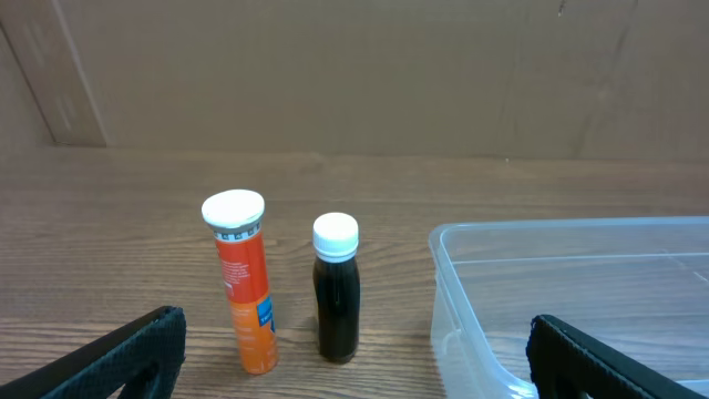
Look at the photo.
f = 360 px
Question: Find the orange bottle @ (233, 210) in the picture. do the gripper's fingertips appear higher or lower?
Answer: lower

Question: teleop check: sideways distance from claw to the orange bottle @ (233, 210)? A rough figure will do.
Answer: 3 inches to the left

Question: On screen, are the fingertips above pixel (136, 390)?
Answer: yes

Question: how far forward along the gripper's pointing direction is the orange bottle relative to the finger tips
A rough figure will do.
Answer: approx. 4 inches

